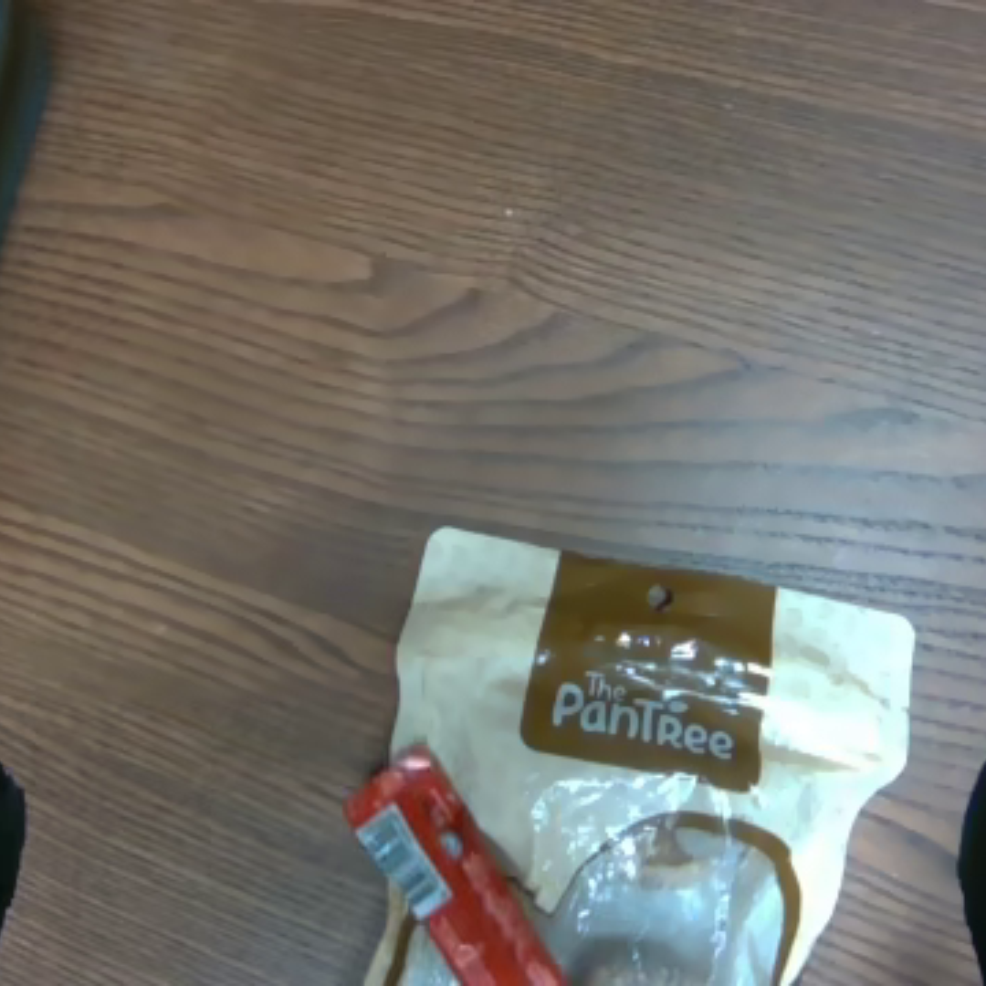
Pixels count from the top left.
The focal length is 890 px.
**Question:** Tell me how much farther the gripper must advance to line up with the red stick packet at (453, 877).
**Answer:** 12.1 centimetres

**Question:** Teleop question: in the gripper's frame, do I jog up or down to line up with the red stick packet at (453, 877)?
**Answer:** Down

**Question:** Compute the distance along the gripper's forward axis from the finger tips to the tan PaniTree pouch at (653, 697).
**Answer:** 15.2 centimetres

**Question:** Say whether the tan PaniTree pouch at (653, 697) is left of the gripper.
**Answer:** No

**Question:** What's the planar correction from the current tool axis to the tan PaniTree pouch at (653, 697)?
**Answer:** Right by 5.6 centimetres / down by 10.7 centimetres

